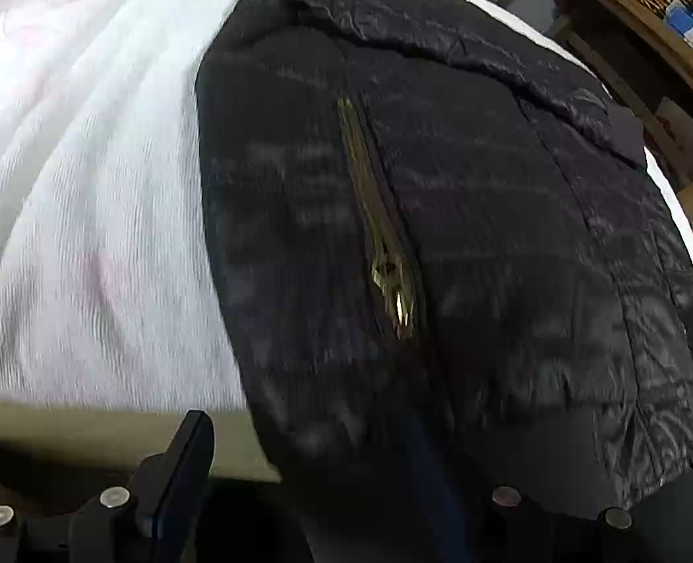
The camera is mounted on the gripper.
What's the distance to point (448, 125) from the camera position (centimeters)? Round it. Just the number. 23
Distance from camera: which is greater, point (343, 452) or point (345, 267)? point (345, 267)
Point (345, 267) to point (527, 61), how far (centimeters)? Round it. Just the number. 32
